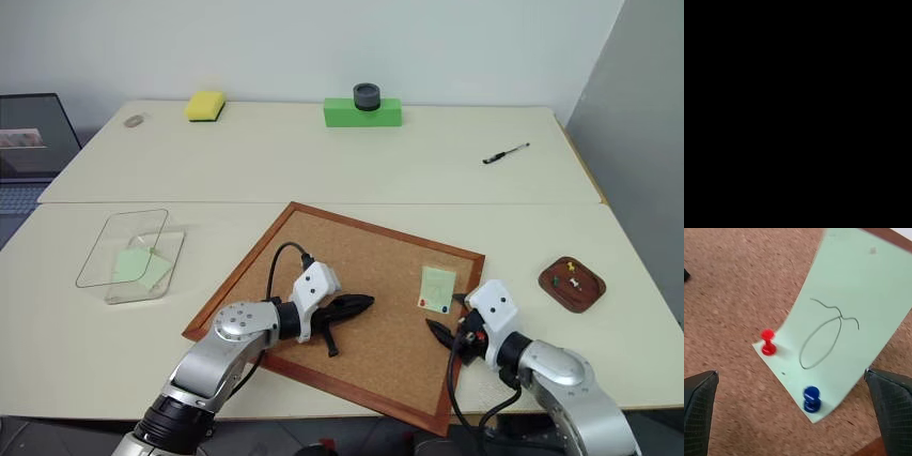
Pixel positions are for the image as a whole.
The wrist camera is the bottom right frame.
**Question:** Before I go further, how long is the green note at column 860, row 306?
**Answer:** It measures roughly 7.4 cm.

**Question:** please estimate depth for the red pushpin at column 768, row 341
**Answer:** Around 13.0 cm.

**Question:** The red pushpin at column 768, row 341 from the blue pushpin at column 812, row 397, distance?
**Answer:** I'd say 3.6 cm.

